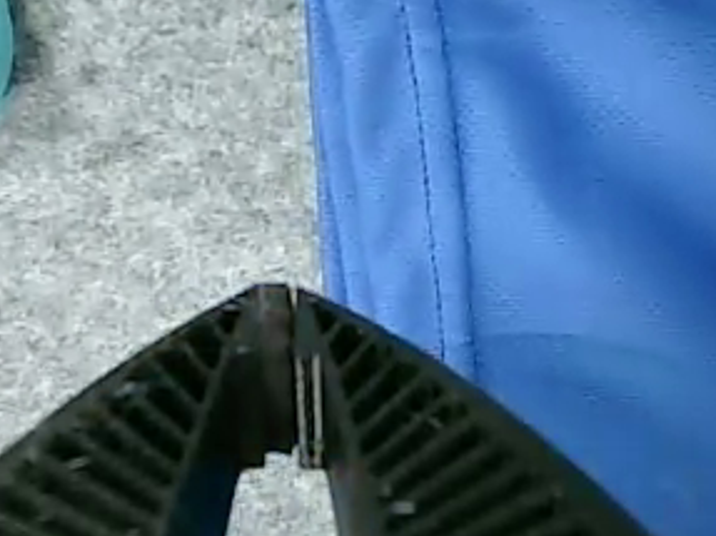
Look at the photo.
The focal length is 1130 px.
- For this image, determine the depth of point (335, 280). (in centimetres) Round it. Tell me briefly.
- Seen from the camera, point (335, 280) lies at a depth of 21 centimetres.
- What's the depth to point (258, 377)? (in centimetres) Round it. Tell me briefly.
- The camera sees point (258, 377) at a depth of 12 centimetres.
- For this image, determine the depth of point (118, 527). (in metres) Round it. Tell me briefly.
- Point (118, 527) appears at a camera distance of 0.09 metres.
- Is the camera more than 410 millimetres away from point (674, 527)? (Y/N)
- N.
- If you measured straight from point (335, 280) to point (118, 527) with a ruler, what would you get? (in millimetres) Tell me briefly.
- The vector from point (335, 280) to point (118, 527) has a length of 116 millimetres.
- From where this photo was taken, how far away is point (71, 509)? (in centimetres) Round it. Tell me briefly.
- Relative to the camera, point (71, 509) sits at a depth of 10 centimetres.
